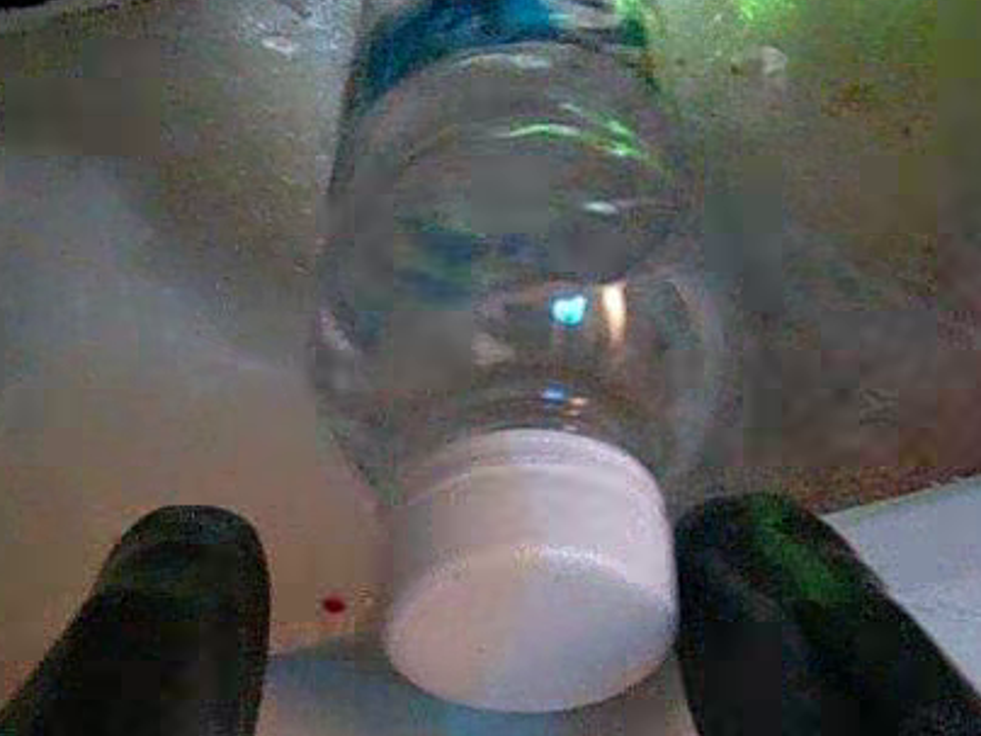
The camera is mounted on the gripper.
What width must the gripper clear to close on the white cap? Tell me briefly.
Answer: Probably around 2.6 cm.
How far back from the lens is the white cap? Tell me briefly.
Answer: That's 8.7 cm.
